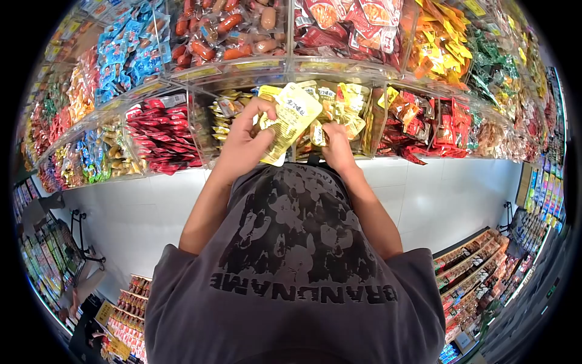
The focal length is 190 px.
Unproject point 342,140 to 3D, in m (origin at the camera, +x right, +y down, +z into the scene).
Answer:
(0.113, -0.099, 0.422)

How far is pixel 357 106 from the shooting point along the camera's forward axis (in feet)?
1.571

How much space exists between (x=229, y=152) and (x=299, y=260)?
7.11 inches

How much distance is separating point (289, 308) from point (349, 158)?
356mm

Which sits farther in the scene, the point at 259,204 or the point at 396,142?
the point at 396,142

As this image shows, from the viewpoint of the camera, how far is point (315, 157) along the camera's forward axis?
0.485m

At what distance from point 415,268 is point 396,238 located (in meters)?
0.115

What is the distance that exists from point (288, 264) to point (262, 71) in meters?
0.384

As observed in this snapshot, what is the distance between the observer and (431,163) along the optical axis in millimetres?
1638

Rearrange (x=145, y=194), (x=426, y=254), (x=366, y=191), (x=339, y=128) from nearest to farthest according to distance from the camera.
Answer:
1. (x=426, y=254)
2. (x=366, y=191)
3. (x=339, y=128)
4. (x=145, y=194)

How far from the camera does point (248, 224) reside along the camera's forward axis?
10.56 inches

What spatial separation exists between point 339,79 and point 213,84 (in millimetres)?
343

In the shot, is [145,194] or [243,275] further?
[145,194]

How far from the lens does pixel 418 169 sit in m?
1.609

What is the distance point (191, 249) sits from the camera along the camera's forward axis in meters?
0.299

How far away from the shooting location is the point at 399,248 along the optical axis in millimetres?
348

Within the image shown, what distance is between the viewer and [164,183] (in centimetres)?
137.1

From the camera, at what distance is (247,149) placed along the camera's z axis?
0.831ft

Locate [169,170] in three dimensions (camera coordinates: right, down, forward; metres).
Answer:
(-0.371, -0.036, 0.459)

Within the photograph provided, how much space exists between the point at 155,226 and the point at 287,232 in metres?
1.954

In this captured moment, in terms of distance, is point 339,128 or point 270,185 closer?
point 270,185

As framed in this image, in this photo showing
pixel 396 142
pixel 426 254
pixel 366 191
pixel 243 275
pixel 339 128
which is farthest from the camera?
pixel 396 142

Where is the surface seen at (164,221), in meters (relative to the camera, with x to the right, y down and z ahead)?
(-1.318, 0.393, 1.509)
